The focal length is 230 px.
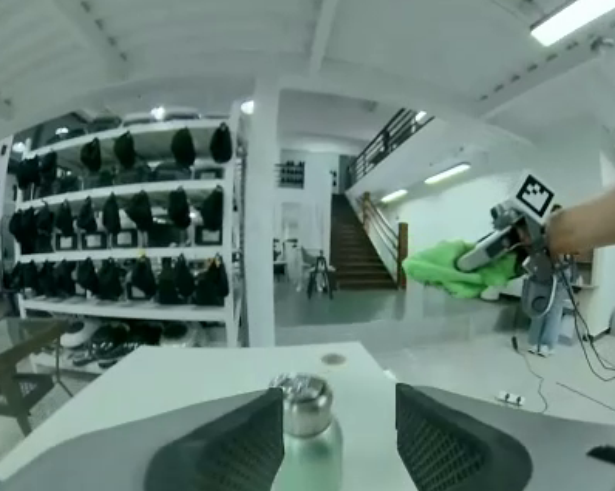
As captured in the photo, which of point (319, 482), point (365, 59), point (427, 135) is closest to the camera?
point (319, 482)

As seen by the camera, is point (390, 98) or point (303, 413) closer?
point (303, 413)

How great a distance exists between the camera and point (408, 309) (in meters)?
2.673

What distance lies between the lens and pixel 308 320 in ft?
7.658

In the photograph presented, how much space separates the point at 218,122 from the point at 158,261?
3.285ft

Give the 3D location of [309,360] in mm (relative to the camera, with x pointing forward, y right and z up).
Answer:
(498, 1, -264)

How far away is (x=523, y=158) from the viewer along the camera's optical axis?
2.602m

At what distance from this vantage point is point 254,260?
196.3 centimetres

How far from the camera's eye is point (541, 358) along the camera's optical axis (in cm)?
146.0

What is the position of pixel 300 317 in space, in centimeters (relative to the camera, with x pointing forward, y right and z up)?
(244.3, -8.4, -77.3)

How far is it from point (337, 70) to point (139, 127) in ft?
5.976

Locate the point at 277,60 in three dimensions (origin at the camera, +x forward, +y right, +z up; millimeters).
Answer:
(1998, -330, 1789)

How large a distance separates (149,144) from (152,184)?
460mm

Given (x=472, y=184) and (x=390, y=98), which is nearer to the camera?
(x=390, y=98)

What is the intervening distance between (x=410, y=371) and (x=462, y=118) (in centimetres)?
286.1

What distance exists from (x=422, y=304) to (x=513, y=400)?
1.894 meters

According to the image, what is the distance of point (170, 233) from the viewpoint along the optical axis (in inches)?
62.82

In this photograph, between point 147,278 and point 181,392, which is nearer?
point 181,392

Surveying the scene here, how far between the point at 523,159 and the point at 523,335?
8.566 ft

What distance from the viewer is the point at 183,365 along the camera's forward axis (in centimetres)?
46.6

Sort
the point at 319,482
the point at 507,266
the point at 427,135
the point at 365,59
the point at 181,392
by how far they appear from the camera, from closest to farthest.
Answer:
the point at 319,482
the point at 507,266
the point at 181,392
the point at 365,59
the point at 427,135

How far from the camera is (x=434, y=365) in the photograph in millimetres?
1781

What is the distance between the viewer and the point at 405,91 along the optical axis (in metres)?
2.159
